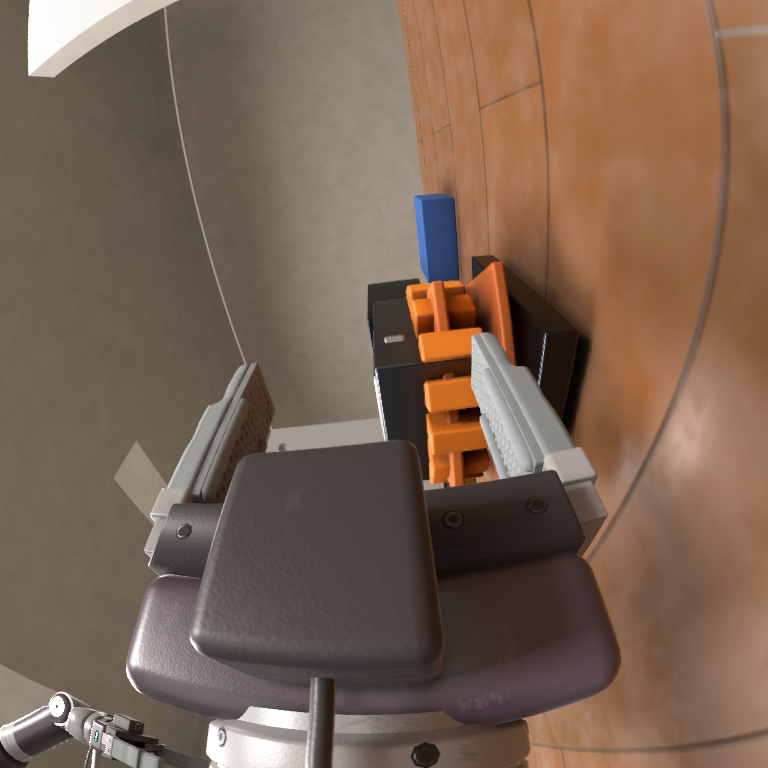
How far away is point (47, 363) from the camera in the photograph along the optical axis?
98.92 inches

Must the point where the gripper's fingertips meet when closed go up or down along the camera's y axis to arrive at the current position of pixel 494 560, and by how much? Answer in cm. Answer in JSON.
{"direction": "down", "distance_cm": 3.7}

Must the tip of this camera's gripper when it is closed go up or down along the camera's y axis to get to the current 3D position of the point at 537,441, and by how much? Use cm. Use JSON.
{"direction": "down", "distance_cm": 2.1}

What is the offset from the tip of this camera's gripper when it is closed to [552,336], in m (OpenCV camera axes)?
(0.098, -0.021, 0.014)

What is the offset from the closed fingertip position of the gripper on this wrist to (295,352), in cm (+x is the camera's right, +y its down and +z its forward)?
(-207.0, -73.5, 793.3)

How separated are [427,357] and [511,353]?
0.170ft

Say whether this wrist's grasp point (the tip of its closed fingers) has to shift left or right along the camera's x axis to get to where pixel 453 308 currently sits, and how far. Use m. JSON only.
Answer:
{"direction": "right", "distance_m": 0.052}

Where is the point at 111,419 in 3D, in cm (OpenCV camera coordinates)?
(-341.9, 44.5, 349.7)

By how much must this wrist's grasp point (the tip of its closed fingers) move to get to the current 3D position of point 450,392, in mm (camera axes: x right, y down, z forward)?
(47, 10, 47)

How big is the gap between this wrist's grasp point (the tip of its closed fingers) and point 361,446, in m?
0.103

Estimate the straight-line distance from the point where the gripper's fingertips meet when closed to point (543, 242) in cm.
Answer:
16.3

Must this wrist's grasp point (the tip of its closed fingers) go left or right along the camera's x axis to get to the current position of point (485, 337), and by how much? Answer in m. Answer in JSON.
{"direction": "right", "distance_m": 0.050}

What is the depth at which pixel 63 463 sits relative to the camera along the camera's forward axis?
2.591 m

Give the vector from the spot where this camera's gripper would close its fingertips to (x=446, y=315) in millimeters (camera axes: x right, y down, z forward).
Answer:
(46, -37, 53)

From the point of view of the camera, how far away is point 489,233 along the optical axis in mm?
333

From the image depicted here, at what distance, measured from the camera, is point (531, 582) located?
0.167 feet

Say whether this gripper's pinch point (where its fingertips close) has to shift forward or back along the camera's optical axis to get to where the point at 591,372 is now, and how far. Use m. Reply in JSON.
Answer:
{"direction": "forward", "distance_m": 0.024}

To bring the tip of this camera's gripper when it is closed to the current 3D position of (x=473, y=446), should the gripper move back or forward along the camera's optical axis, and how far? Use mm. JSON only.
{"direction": "forward", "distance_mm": 58}

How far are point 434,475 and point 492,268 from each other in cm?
14.1
